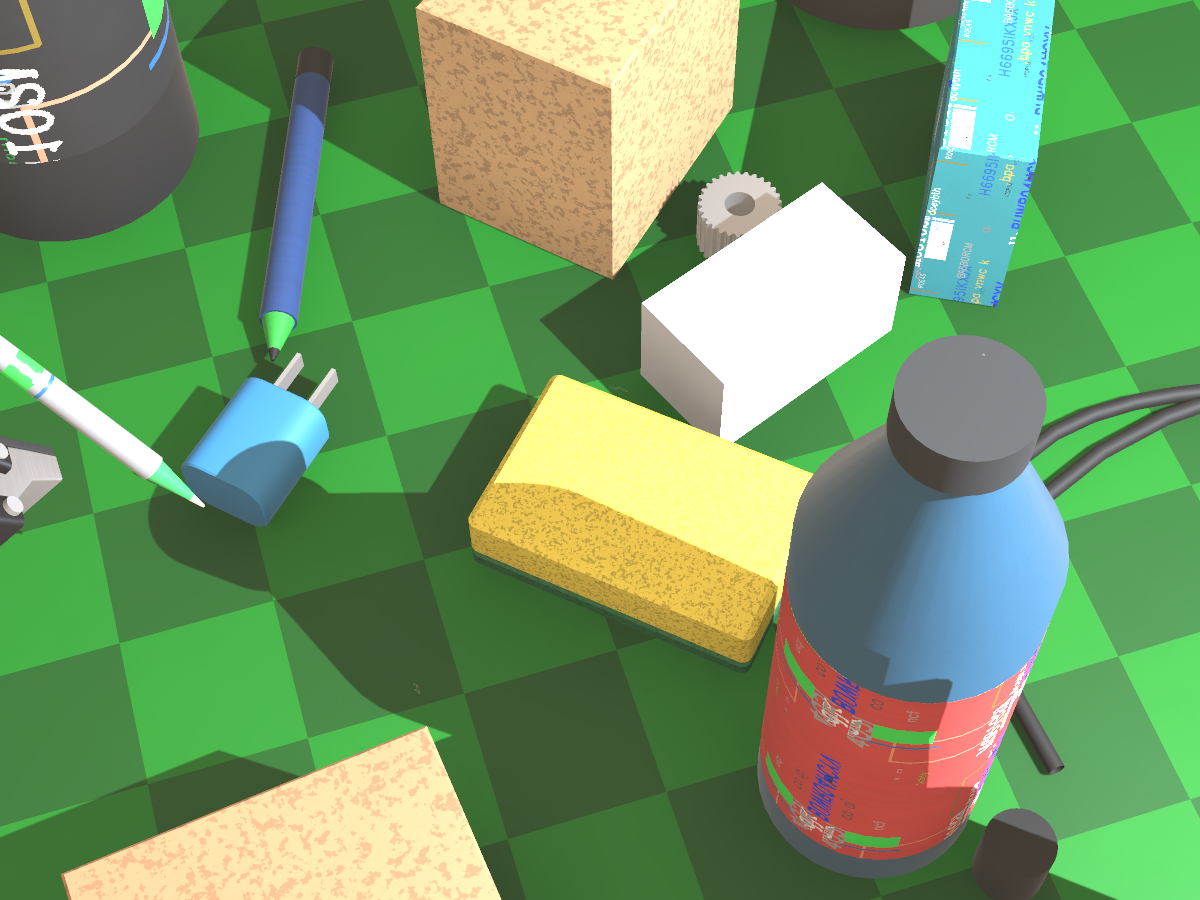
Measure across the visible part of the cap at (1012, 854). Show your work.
Actual size ≈ 1.9 cm
Opposite edges: (981, 839), (1047, 872)
Size in the image = sqrt((1047 - 981)^2 + (872 - 839)^2) = 74 px
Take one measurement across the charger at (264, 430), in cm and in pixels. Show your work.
Actual size ≈ 3.0 cm
Opposite edges: (227, 405), (310, 463)
Size in the image = sqrt((310 - 227)^2 + (463 - 405)^2) = 101 px
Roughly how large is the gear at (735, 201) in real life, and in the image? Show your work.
Actual size ≈ 2.7 cm
Opposite edges: (697, 227), (764, 182)
Size in the image = sqrt((764 - 697)^2 + (227 - 182)^2) = 81 px
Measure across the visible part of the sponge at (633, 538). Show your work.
Actual size ≈ 6.2 cm
Opposite edges: (602, 614), (682, 423)
Size in the image = sqrt((682 - 602)^2 + (614 - 423)^2) = 207 px
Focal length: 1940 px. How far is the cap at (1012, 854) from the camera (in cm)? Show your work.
Distance from the camera = focal length * actual size / size in the image = 1940 * 1.9 / 74 = 49.8 cm
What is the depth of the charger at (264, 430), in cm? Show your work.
Distance from the camera = focal length * actual size / size in the image = 1940 * 3.0 / 101 = 57.6 cm
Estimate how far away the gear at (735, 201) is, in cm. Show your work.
Distance from the camera = focal length * actual size / size in the image = 1940 * 2.7 / 81 = 64.7 cm
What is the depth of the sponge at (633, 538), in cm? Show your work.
Distance from the camera = focal length * actual size / size in the image = 1940 * 6.2 / 207 = 58.1 cm
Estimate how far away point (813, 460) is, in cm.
60.1
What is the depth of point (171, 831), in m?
0.469
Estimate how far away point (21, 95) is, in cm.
59.0
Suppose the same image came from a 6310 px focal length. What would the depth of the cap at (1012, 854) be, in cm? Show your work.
Distance from the camera = focal length * actual size / size in the image = 6310 * 1.9 / 74 = 162.0 cm
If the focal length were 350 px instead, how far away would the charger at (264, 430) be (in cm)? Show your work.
Distance from the camera = focal length * actual size / size in the image = 350 * 3.0 / 101 = 10.4 cm
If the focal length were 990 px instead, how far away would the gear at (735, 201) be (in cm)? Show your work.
Distance from the camera = focal length * actual size / size in the image = 990 * 2.7 / 81 = 33.0 cm
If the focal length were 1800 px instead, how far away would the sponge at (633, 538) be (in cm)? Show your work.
Distance from the camera = focal length * actual size / size in the image = 1800 * 6.2 / 207 = 53.9 cm
